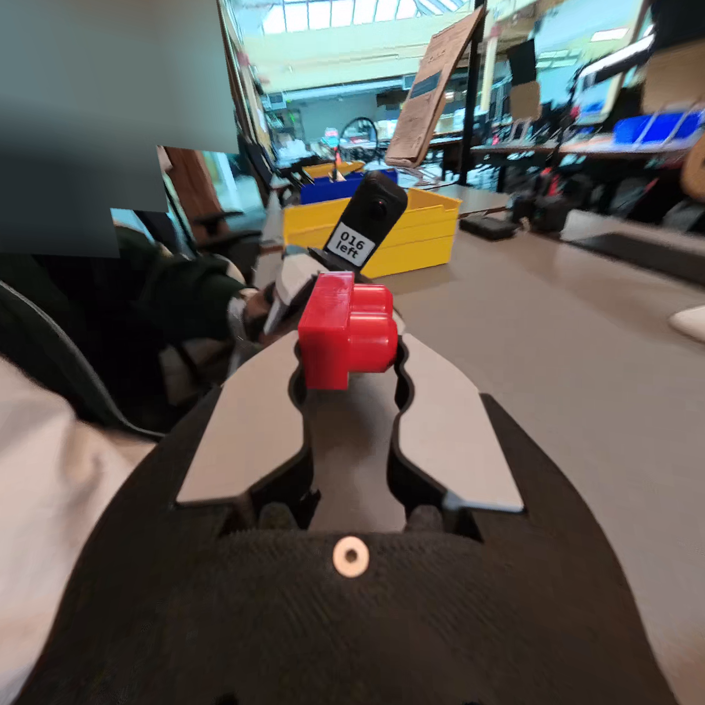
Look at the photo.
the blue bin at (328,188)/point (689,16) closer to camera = the blue bin at (328,188)
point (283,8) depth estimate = 4738 millimeters
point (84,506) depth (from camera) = 208 millimeters
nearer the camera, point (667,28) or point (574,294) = point (574,294)
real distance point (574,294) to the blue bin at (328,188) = 685 millimeters
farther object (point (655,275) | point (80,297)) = point (655,275)
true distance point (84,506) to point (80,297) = 213 millimeters
